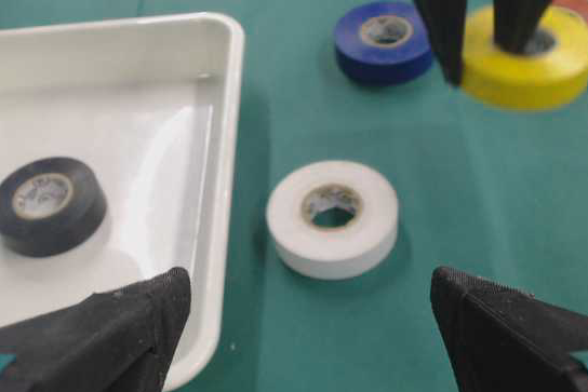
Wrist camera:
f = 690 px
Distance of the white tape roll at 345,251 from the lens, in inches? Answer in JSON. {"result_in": 14.9}
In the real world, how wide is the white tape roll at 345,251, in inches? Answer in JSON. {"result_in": 2.9}
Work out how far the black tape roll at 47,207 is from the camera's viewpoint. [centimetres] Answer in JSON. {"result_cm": 41.9}
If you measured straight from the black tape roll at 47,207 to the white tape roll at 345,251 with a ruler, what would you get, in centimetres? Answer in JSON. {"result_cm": 18.5}
